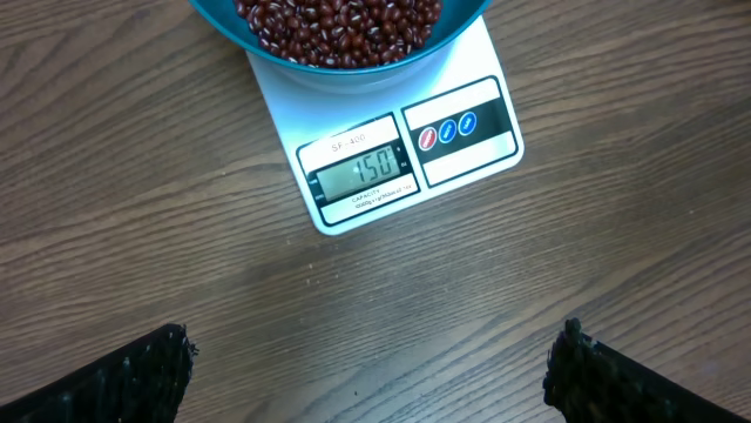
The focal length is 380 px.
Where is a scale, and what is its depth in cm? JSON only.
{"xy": [387, 146], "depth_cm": 25.1}
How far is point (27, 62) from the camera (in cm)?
25.3
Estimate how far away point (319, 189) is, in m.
0.249
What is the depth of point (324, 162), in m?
0.247
